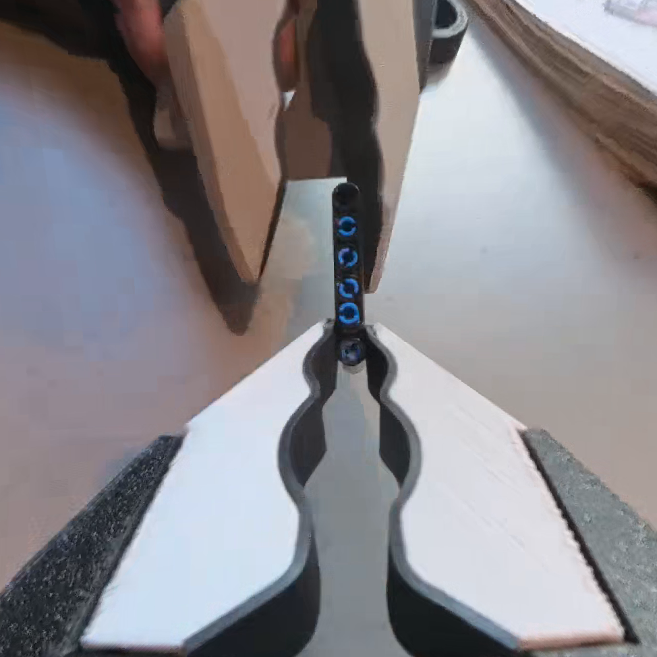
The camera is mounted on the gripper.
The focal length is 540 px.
- What's the range from the camera to the black beam assembly @ x=348, y=270 in millimeters?
- 143mm.
- Roughly how much farther back than the point at x=255, y=608 is the point at x=40, y=432 in millimeters?
- 107mm.
- Camera-to-point at x=610, y=550 range in millimeters?
- 70mm.
- Report the depth value at the point at x=370, y=298. (in millimeters)
- 211mm.
- Looking at this photo, is the point at x=226, y=384 farther from the camera than the point at x=184, y=447? Answer yes or no.
- Yes.
- Check: the point at x=77, y=262 nearer than 92mm to camera? Answer yes or no.
- No.
